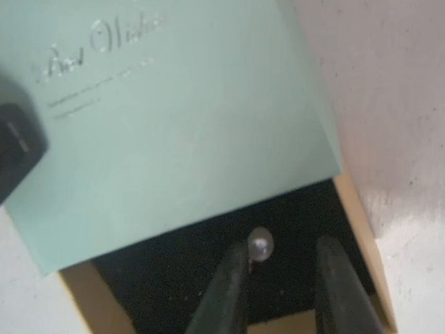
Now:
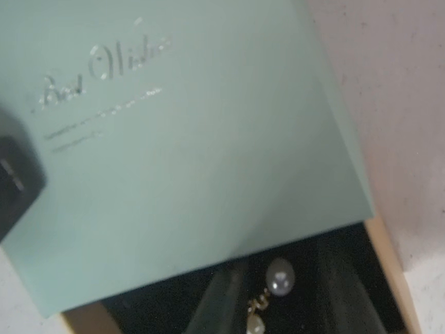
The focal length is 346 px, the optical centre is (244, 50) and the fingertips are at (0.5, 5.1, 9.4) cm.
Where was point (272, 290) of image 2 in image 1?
[253, 256]
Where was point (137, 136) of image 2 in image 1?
[132, 104]
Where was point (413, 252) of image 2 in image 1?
[384, 221]
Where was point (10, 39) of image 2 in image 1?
[16, 16]
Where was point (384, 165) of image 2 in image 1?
[358, 140]
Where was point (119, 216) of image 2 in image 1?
[115, 177]
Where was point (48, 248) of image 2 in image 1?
[49, 208]
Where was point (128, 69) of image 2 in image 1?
[125, 42]
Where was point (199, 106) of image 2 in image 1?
[189, 77]
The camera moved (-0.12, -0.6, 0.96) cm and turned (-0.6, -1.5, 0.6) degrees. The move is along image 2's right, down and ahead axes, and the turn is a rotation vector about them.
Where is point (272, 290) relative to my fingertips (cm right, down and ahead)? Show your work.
Same point in image 1: (253, 256)
Lens distortion: small
With the camera's turn undone = (253, 256) rotated by (0.6, 1.5, -0.6) degrees = (264, 251)
Disparity in y = 251 − 290 = -39 px
Pixels from centre = 251 − 50 = 201 px
Depth = (focal length × move down − pixels from centre × move ahead) ÷ disparity = (346 × (-0.6) − 201 × 0.96) ÷ (-39) = (-207.6 − 192.96) ÷ (-39) = -400.56 ÷ (-39) = 10.3 cm
Right of the camera ≈ 0.8 cm
Down from the camera ≈ 6.6 cm
From the fingertips = (right, down, depth) − fingertips = (0.8, 6.6, 10.3) − (0.5, 5.1, 9.4) = (0.3, 1.5, 0.9) cm
Between the fingers? maybe
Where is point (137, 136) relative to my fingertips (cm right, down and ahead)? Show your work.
Same point in image 1: (132, 104)
Lens distortion: small
With the camera's turn undone = (132, 104) rotated by (0.6, 1.5, -0.6) degrees = (143, 101)
Disparity in y = 101 − 136 = -35 px
Pixels from centre = 101 − 50 = 51 px
Depth = (focal length × move down − pixels from centre × move ahead) ÷ disparity = (346 × (-0.6) − 51 × 0.96) ÷ (-35) = (-207.6 − 48.96) ÷ (-35) = -256.56 ÷ (-35) = 7.3 cm
Right of the camera = (x − centre x) × depth ÷ focal length = (137 − 244) × 7.3 ÷ 346 = -2.3 cm
Down from the camera = (y − centre y) × depth ÷ focal length = (136 − 50) × 7.3 ÷ 346 = 1.8 cm
From the fingertips = (right, down, depth) − fingertips = (-2.3, 1.8, 7.3) − (0.5, 5.1, 9.4) = (-2.8, -3.3, -2.1) cm
Between the fingers? no
